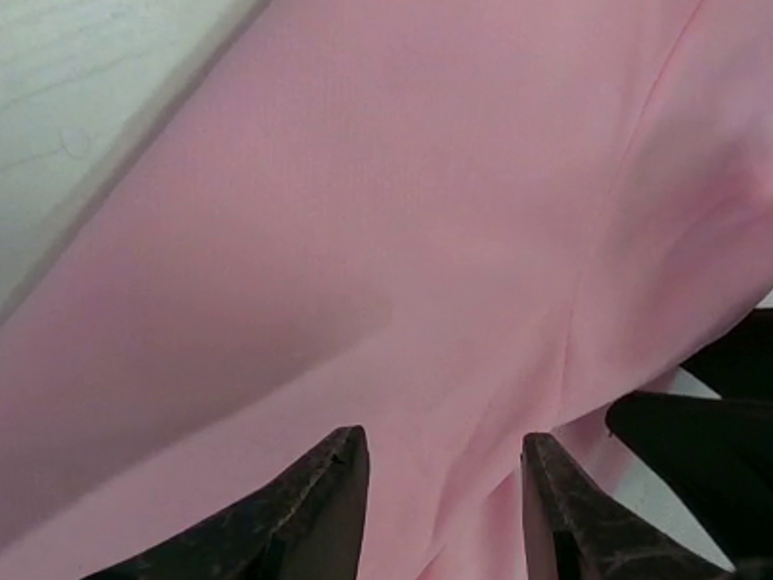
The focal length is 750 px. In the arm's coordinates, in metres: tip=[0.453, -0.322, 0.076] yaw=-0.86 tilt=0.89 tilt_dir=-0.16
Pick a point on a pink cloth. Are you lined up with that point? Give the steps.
Pink cloth: pixel (494, 169)
Spot straight below the gripper: (306, 378)
Offset right in the picture ≈ 0.060 m
Offset up in the picture ≈ 0.046 m
Picture right, in the arm's axes = (cos(yaw), sin(yaw)) = (cos(-0.86), sin(-0.86)) = (0.652, -0.758)
Picture up, in the arm's axes = (-sin(yaw), cos(yaw)) = (0.758, 0.652)
Move = offset right · picture right + offset up · picture up = 0.060 · (0.652, -0.758) + 0.046 · (0.758, 0.652) = (0.074, -0.015) m
New position = tip + move = (0.453, -0.322) + (0.074, -0.015) = (0.527, -0.337) m
Distance to move = √(0.074² + (-0.015)²) = 0.076 m
Lined up (within 0.02 m)? 0.076 ≥ 0.02, so no
